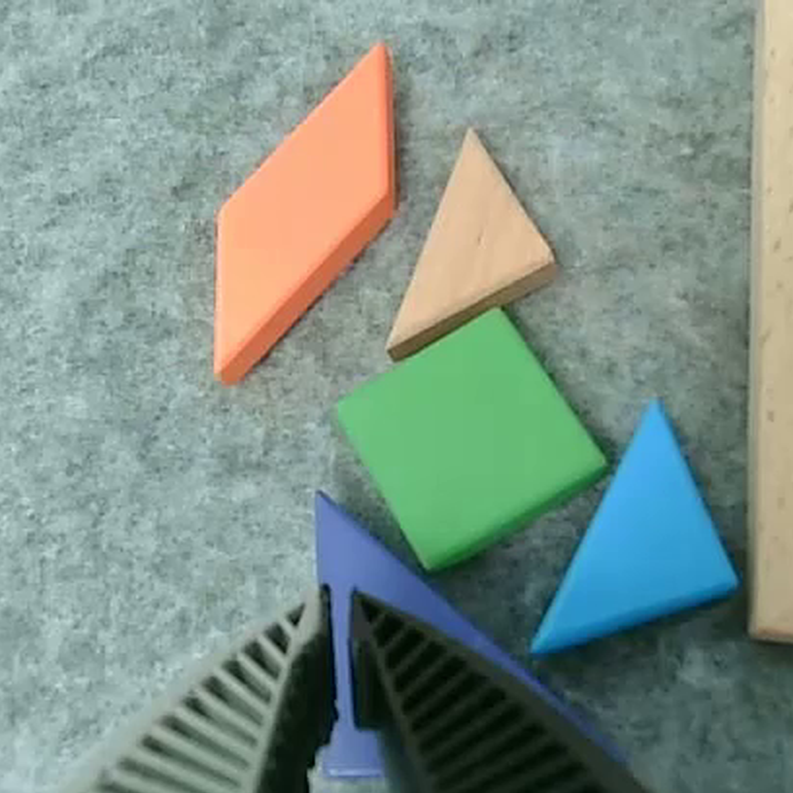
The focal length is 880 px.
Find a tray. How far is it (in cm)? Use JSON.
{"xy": [786, 391], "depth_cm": 14.0}
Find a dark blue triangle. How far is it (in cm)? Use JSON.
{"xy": [360, 562], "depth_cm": 14.1}
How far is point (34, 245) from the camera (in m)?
0.184
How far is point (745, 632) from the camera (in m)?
0.144
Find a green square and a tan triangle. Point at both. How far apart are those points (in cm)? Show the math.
Green square: pixel (471, 432), depth ≈ 14.9 cm
Tan triangle: pixel (475, 251), depth ≈ 16.2 cm
Gap in the image plane ≈ 3.3 cm
Depth gap = 16.2 - 14.9 = 1.3 cm
Distance = sqrt(gap in the image plane^2 + depth gap^2) = sqrt(3.3^2 + 1.3^2) = 3.5 cm
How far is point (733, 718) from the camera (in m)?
0.142
